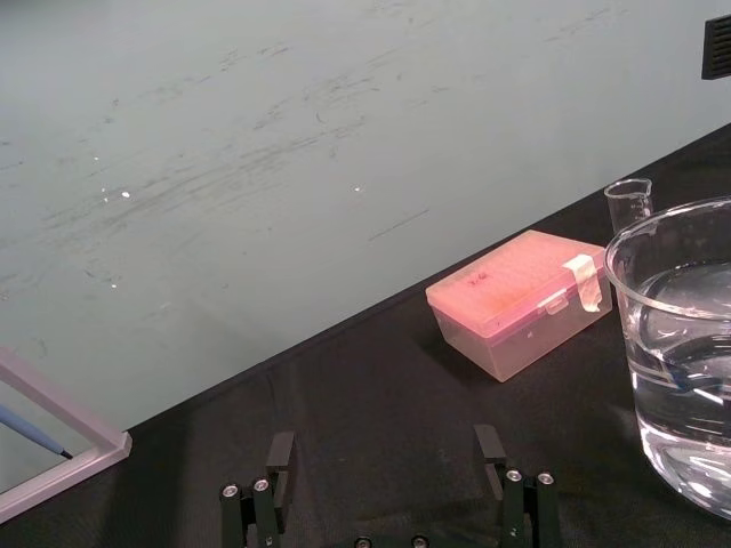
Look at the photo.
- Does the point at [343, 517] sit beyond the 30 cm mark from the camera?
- Nope.
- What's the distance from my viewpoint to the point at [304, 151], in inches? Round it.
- About 25 in.
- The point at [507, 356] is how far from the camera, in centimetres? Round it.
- About 30 cm.
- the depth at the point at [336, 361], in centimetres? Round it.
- About 40 cm.
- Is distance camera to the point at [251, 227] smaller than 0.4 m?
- Nope.
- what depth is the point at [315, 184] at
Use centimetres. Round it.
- About 66 cm.
